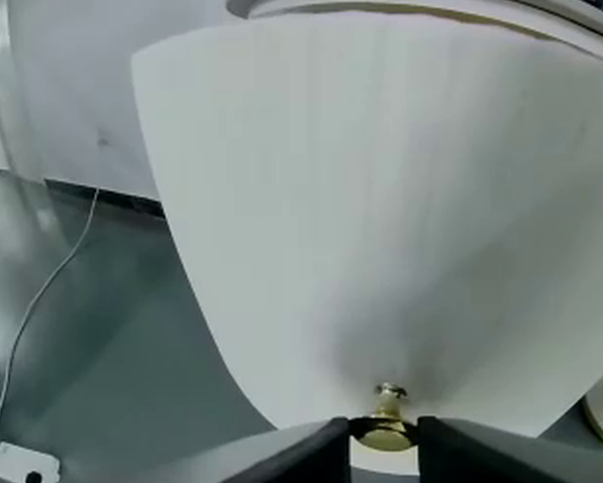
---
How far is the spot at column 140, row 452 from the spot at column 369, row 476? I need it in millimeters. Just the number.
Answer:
543
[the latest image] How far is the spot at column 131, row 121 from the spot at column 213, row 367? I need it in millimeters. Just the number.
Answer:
1143
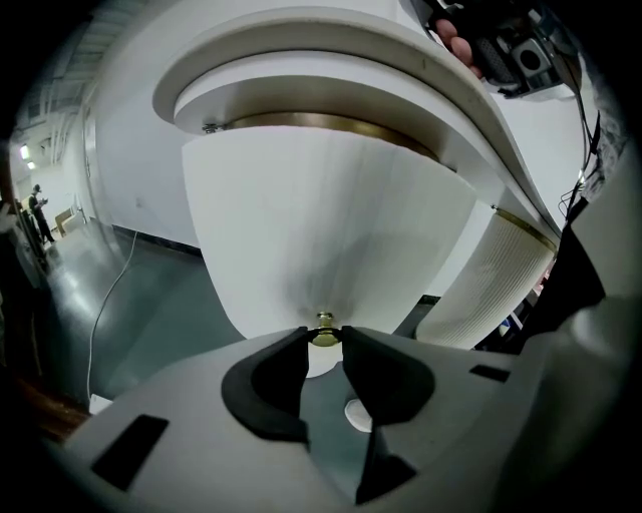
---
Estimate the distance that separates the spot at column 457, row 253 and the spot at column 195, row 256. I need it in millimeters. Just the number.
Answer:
1588
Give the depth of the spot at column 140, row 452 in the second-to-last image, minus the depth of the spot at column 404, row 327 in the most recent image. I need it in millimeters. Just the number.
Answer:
-179
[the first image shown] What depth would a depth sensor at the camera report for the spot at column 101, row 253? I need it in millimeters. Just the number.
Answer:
1288
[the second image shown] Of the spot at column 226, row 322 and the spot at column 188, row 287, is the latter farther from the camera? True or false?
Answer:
true
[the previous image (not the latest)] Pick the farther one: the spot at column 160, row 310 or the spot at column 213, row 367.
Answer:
spot at column 160, row 310
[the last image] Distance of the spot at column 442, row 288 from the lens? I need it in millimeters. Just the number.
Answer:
699
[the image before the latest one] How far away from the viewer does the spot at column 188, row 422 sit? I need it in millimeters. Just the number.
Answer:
664
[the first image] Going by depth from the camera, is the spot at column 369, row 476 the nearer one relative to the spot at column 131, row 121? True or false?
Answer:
true
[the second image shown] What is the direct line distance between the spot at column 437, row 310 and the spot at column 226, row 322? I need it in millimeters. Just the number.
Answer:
1050
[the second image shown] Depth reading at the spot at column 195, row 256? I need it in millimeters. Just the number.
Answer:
916
